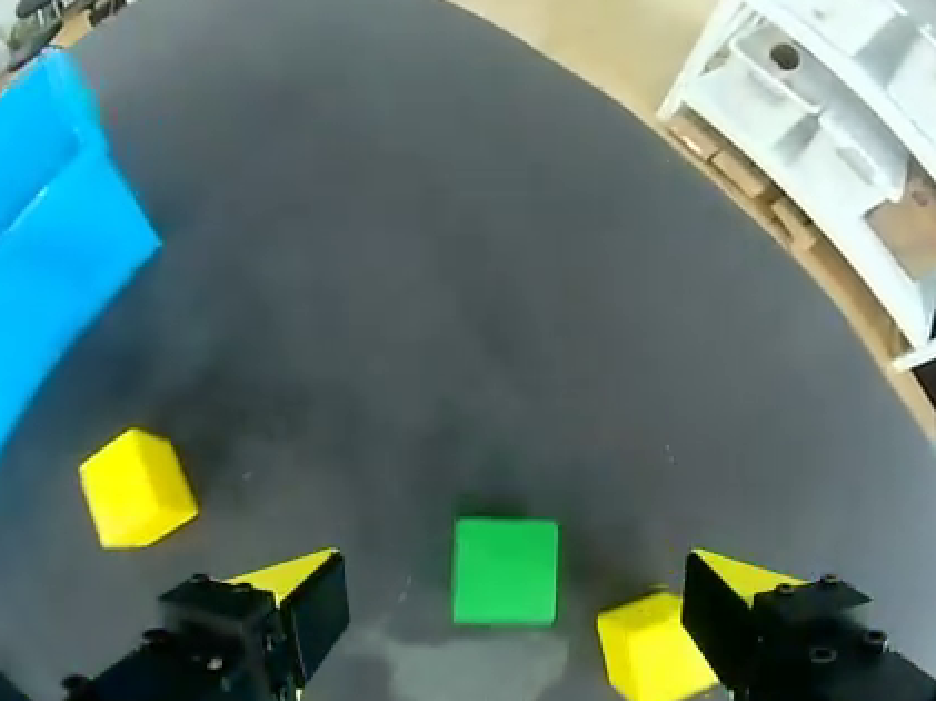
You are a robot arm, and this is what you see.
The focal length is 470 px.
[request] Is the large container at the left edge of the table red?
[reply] No, the large container-like object at the left edge is bright blue.
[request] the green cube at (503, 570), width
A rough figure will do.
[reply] 3 cm.
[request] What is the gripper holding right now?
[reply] The gripper isn't holding anything.
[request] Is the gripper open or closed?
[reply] The gripper is open, with its two fingers spread wide apart.
